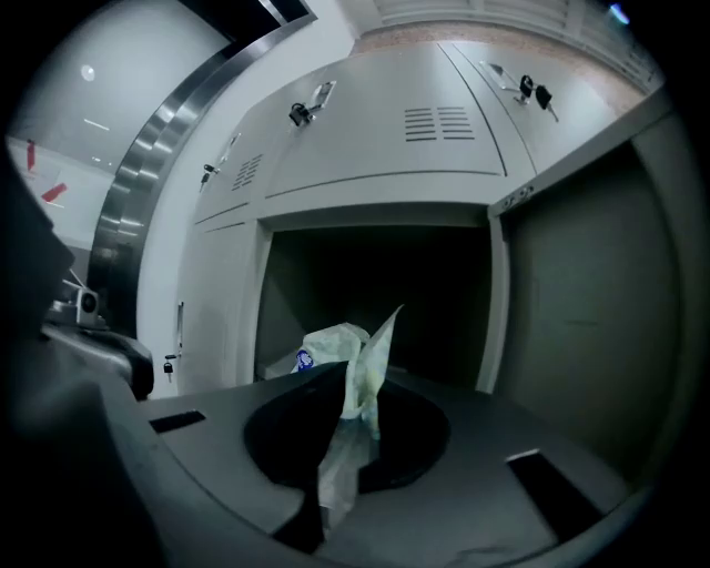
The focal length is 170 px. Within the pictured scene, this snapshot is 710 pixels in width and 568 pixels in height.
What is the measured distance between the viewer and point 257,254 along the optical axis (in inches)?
7.71

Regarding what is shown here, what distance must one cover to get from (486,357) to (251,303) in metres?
0.241

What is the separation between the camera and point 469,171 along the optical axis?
105 millimetres

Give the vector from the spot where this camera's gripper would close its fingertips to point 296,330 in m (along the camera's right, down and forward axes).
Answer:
(-0.106, 0.043, 0.215)

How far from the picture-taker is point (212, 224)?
0.820 ft

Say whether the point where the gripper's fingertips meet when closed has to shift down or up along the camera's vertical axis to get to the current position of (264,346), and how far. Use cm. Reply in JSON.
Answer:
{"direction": "down", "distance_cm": 5.0}

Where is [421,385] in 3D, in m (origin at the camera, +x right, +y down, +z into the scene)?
(0.032, 0.048, 0.067)

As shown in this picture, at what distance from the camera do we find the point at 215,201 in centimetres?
26.5

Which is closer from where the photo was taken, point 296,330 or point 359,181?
point 359,181

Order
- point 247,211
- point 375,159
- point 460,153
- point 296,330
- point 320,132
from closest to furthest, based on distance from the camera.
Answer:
point 460,153, point 375,159, point 320,132, point 247,211, point 296,330

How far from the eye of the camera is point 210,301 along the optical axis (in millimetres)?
215

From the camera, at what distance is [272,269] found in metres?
0.252

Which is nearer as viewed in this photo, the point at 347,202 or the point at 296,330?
the point at 347,202

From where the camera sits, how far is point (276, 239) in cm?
24.1

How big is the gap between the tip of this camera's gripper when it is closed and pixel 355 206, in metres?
0.126

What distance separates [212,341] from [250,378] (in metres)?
0.086

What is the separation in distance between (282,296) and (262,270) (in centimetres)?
8.6

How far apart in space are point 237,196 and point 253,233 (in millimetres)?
106

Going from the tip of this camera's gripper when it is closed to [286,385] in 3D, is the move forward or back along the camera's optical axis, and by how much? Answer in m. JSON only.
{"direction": "back", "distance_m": 0.038}

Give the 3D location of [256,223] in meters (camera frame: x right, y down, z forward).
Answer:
(-0.122, -0.075, 0.190)

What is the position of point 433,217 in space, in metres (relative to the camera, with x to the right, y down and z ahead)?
(0.067, -0.054, 0.127)

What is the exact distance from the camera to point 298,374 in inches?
3.34

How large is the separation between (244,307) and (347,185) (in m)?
0.183

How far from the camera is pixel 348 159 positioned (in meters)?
0.150

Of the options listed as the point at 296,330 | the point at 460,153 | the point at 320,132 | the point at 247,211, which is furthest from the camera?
the point at 296,330

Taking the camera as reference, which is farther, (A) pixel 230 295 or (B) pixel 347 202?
(A) pixel 230 295

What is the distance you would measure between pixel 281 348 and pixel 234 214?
24.1 centimetres
